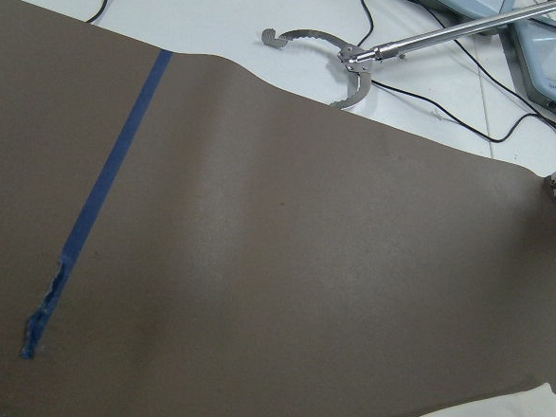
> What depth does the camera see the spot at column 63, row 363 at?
22.8 centimetres
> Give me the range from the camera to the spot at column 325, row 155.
35.8 centimetres
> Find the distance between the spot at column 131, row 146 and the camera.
30.9 centimetres
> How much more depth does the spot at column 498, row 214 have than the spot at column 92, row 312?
13.4 centimetres
